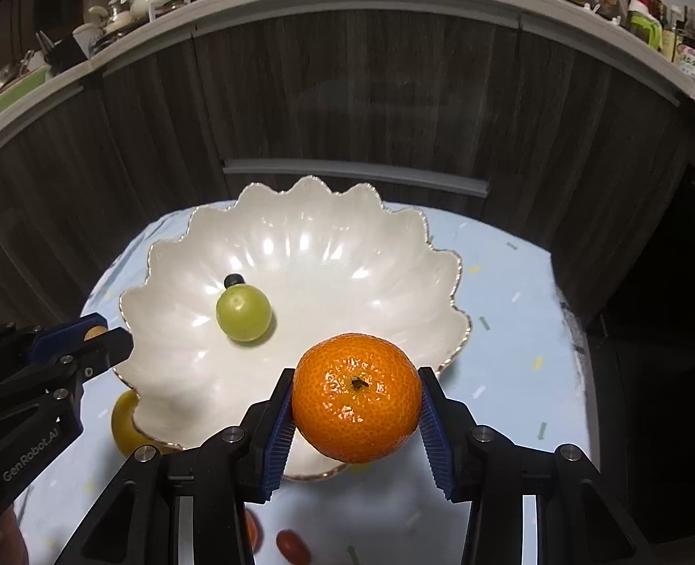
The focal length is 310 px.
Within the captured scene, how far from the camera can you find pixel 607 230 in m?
0.49

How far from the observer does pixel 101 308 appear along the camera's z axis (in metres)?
0.29

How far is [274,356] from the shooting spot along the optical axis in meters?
0.25

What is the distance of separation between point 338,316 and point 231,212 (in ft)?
0.52

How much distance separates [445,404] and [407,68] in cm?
51.2

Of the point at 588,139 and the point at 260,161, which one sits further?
the point at 260,161

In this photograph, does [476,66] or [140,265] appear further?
[476,66]

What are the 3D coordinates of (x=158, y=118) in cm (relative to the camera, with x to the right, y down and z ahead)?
(-45.9, -40.1, 56.4)

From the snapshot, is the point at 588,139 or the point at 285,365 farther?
the point at 588,139

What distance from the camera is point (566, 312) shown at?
0.26 metres

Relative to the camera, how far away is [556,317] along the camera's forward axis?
25.1cm

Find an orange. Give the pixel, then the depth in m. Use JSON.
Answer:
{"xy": [356, 398], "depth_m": 0.087}

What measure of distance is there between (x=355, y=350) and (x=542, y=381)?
0.21m

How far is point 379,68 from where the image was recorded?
0.42 m

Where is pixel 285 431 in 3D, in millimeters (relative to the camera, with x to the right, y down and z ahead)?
(-20, 47, 89)

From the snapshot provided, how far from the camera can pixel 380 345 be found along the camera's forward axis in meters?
0.10

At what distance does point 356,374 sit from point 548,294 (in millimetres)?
271

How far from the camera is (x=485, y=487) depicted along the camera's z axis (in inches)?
2.04
